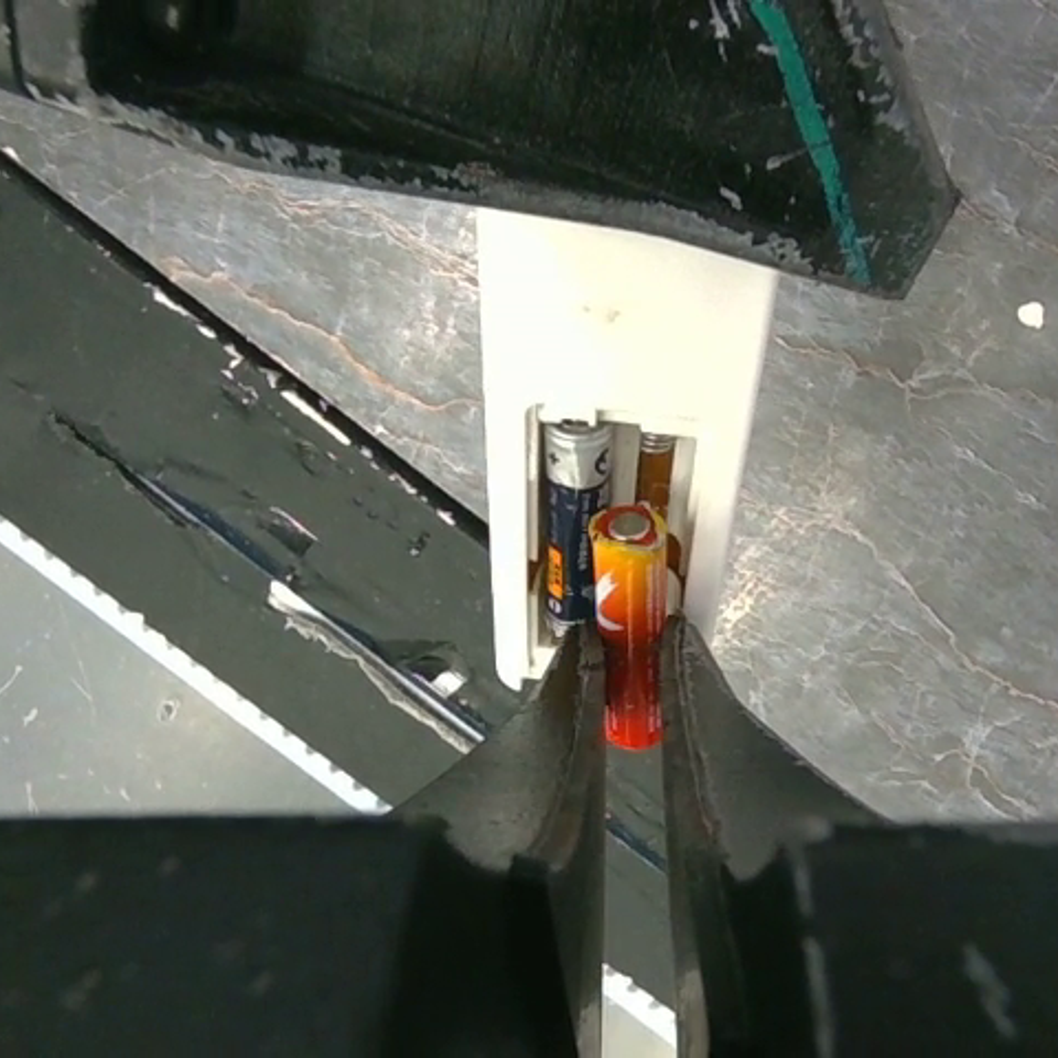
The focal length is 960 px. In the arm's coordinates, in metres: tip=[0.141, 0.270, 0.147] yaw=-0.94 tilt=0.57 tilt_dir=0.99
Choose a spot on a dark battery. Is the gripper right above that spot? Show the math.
Dark battery: at (576, 446)
Going straight down, the gripper lands at: (748, 429)
Gap right in the image ≈ -0.005 m
Gap up in the image ≈ 0.034 m
Image right, in the arm's axes = (cos(yaw), sin(yaw)) = (cos(-0.94), sin(-0.94)) = (0.590, -0.808)
Image up, in the arm's axes = (-sin(yaw), cos(yaw)) = (0.808, 0.590)
Move = gap right × image right + gap up × image up = -0.005 × (0.590, -0.808) + 0.034 × (0.808, 0.590) = (0.025, 0.024) m
New position = tip + move = (0.141, 0.270) + (0.025, 0.024) = (0.166, 0.294) m
Distance to move = √(0.025² + 0.024²) = 0.035 m
Lined up (within 0.02 m)? 0.035 ≥ 0.02, so no
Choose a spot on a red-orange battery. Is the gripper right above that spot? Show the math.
Red-orange battery: at (627, 530)
Going straight down, the gripper lands at: (748, 429)
Gap right in the image ≈ 0.002 m
Gap up in the image ≈ 0.023 m (measured in the arm's xy plane; from this camera angle, the point appears below the landing spot)
Image right, in the arm's axes = (cos(yaw), sin(yaw)) = (cos(-0.94), sin(-0.94)) = (0.590, -0.808)
Image up, in the arm's axes = (-sin(yaw), cos(yaw)) = (0.808, 0.590)
Move = gap right × image right + gap up × image up = 0.002 × (0.590, -0.808) + 0.023 × (0.808, 0.590) = (0.020, 0.012) m
New position = tip + move = (0.141, 0.270) + (0.020, 0.012) = (0.161, 0.282) m
Distance to move = √(0.020² + 0.012²) = 0.023 m
Lined up (within 0.02 m)? 0.023 ≥ 0.02, so no
